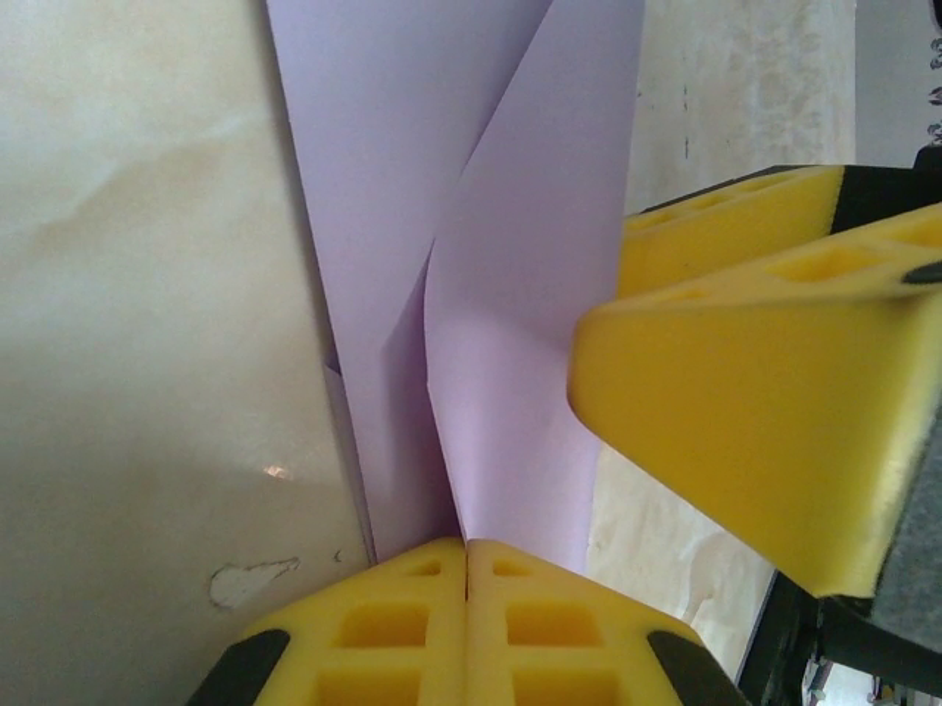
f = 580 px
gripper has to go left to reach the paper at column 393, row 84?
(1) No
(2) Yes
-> (2)
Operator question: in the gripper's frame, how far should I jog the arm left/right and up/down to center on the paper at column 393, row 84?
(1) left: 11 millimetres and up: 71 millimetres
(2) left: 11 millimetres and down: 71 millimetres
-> (1)
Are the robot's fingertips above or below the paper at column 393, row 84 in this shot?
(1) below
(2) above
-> (1)
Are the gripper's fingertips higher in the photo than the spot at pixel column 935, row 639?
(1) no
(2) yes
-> (2)
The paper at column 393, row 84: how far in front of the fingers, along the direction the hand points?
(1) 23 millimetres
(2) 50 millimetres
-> (1)
